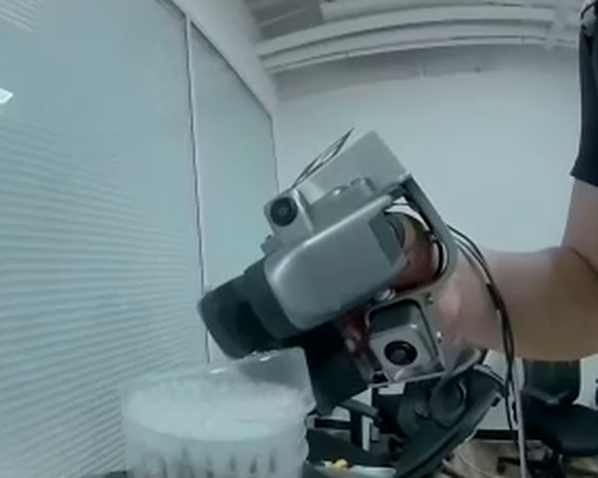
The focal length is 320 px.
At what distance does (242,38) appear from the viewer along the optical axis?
1806mm

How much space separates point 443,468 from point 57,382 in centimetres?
191.9

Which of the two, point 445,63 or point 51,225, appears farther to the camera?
point 445,63

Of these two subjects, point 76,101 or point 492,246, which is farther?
point 492,246

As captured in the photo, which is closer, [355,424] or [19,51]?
[19,51]

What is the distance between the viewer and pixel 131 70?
838mm

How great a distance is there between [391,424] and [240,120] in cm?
170.8

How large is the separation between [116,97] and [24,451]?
89.7 cm

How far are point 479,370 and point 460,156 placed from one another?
5.475 feet

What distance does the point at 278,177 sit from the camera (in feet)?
7.11

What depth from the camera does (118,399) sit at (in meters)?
0.62

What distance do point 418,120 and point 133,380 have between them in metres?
2.29

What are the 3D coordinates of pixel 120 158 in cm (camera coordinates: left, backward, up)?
(44.8, -75.5, 23.4)

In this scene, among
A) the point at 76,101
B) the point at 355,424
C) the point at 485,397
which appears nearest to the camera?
the point at 76,101

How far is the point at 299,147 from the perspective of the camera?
7.417 ft

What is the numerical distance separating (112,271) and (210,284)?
48.0 centimetres

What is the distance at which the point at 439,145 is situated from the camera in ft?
7.12

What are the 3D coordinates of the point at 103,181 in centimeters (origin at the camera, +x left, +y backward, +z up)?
(46.1, -69.0, 16.4)

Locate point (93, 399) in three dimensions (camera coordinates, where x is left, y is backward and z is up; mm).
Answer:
(453, -544, -352)

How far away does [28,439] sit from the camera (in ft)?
1.21

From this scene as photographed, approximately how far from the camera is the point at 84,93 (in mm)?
659

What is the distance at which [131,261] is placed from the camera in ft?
2.44

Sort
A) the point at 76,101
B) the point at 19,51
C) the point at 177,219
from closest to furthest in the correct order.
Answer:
the point at 19,51
the point at 76,101
the point at 177,219
